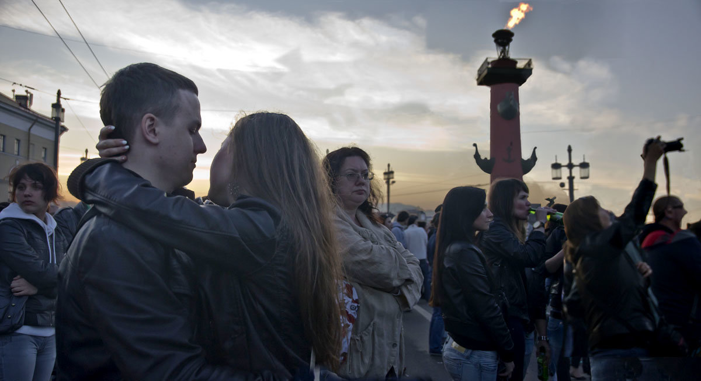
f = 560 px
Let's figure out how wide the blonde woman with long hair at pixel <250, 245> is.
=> Around 38 cm, I'd say.
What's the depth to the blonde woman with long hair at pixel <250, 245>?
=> The camera is 131 cm from the blonde woman with long hair at pixel <250, 245>.
